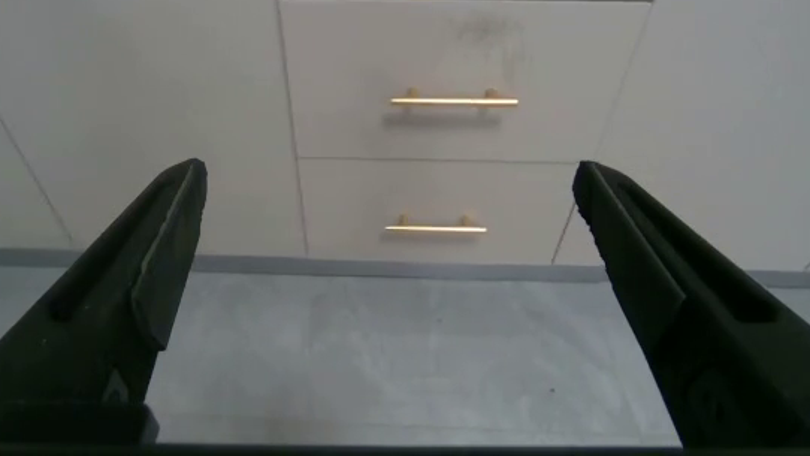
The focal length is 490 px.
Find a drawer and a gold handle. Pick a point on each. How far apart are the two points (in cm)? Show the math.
Drawer: at (544, 51), depth ≈ 58.7 cm
Gold handle: at (411, 99), depth ≈ 63.1 cm
Gap in the image plane ≈ 16.4 cm
Depth gap = 63.1 − 58.7 = 4.4 cm
Distance = √(gap in the image plane² + depth gap²) = √(16.4² + 4.4²) = 17.0 cm
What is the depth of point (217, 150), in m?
0.69
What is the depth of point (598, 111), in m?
0.65
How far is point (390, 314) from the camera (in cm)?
84.2
